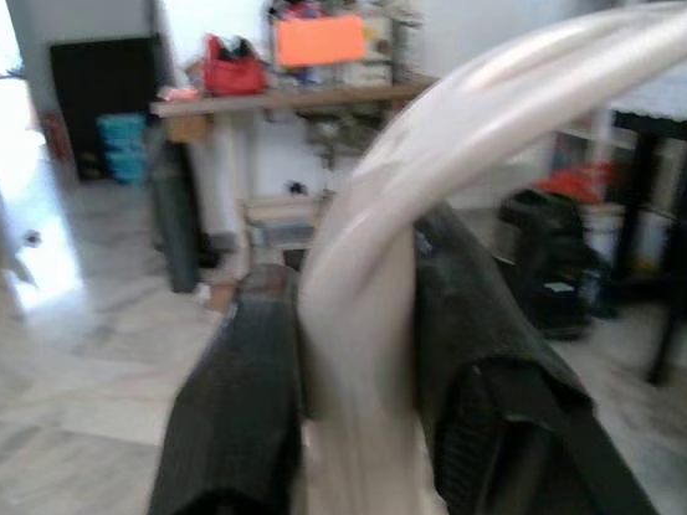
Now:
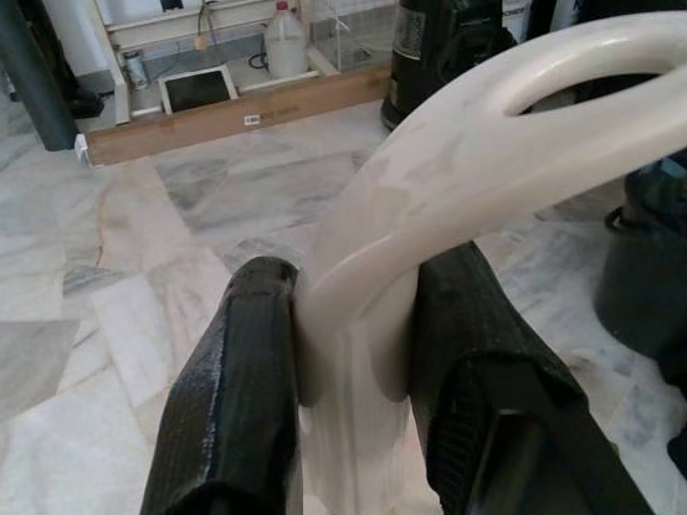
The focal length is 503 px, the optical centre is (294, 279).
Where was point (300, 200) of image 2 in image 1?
hidden
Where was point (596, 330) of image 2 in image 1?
out of view
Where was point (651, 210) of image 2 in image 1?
out of view
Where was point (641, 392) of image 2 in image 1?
out of view
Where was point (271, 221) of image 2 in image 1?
hidden
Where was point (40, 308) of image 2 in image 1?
[146, 431]
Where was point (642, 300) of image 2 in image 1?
out of view
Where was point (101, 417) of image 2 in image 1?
out of view
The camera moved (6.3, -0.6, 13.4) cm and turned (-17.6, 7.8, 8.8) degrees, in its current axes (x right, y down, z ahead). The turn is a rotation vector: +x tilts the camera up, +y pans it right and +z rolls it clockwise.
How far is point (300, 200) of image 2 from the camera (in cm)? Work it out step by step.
Same point in image 1: hidden, so can't triangulate
Estimated depth: about 130.4 cm
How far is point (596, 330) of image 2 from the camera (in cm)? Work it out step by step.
Same point in image 1: out of view, so can't triangulate
Estimated depth: about 91.7 cm
